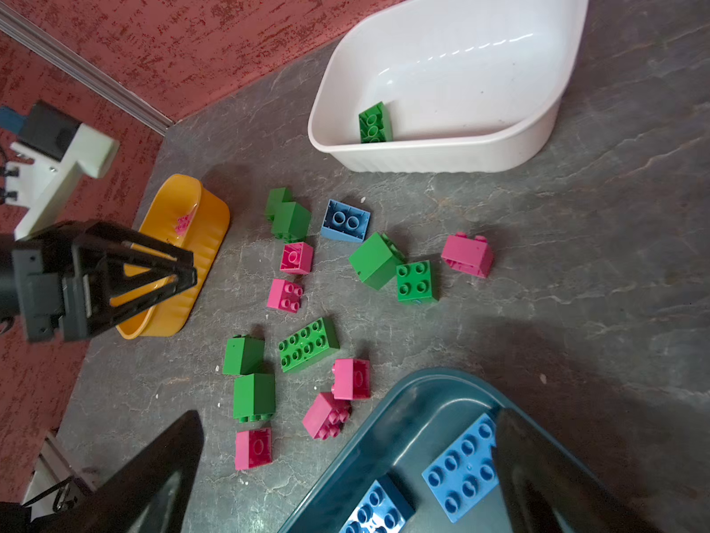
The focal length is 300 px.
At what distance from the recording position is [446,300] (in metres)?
0.270

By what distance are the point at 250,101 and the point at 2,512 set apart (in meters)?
0.659

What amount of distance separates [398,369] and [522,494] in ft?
0.639

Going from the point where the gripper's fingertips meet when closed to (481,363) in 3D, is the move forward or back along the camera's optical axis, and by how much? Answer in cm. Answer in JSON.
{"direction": "forward", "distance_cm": 14.6}

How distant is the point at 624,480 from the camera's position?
7.35 inches

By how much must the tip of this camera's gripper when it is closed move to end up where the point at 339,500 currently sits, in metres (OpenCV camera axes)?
(-0.008, 0.125, 0.146)

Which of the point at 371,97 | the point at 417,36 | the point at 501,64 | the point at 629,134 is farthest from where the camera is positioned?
the point at 371,97

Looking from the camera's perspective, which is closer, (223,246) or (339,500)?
(339,500)

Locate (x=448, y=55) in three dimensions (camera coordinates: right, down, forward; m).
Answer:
(0.104, -0.221, 0.333)

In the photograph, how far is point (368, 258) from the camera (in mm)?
287

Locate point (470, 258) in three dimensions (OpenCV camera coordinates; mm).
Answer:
(89, -6, 237)

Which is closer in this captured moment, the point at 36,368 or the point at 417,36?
the point at 417,36

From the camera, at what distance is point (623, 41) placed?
9.89 inches

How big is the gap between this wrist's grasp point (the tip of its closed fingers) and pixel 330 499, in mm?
177

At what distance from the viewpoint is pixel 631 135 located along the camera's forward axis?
231 millimetres

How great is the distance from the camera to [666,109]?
225mm

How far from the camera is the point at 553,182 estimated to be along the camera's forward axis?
25.0cm

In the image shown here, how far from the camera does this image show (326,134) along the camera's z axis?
0.348 meters

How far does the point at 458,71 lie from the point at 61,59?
32.86 inches

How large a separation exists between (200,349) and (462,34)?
495 millimetres

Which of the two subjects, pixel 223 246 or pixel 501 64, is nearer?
pixel 501 64

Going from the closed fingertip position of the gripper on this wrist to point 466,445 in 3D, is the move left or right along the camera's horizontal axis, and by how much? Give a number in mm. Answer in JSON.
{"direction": "right", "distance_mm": 81}

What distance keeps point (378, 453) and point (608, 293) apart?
0.650 ft

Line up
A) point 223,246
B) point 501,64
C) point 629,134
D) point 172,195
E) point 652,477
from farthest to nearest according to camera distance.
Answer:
point 172,195
point 223,246
point 501,64
point 629,134
point 652,477

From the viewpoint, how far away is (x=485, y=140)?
219mm

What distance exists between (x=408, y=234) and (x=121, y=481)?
0.897 feet

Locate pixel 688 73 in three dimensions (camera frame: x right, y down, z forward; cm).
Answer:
(24.2, -13.2, 22.4)
